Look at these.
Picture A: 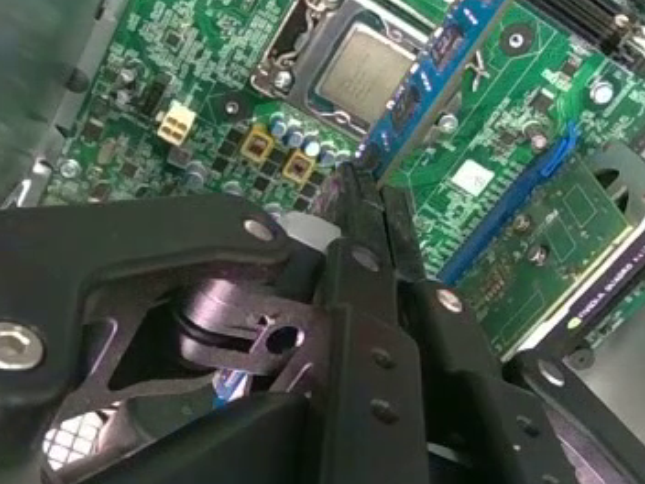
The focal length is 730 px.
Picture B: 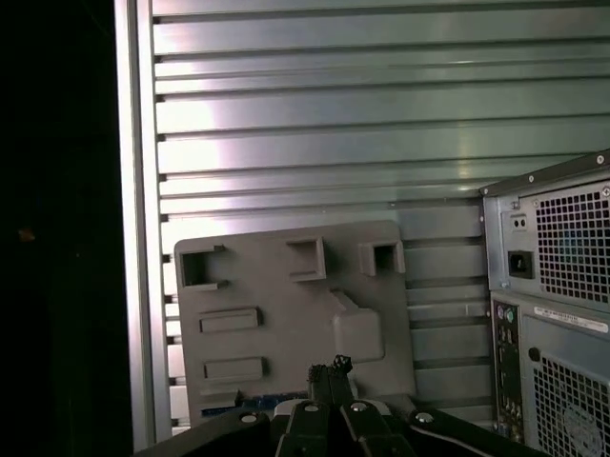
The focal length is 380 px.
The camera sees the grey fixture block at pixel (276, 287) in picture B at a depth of 0.36 m.
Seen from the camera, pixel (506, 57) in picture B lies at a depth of 0.38 m.
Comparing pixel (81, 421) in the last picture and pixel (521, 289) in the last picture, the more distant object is pixel (81, 421) in the last picture.
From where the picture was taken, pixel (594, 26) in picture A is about 0.25 m away.
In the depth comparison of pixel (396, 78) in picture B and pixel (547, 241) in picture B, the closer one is pixel (547, 241) in picture B.
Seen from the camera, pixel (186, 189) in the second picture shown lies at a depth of 0.37 m.
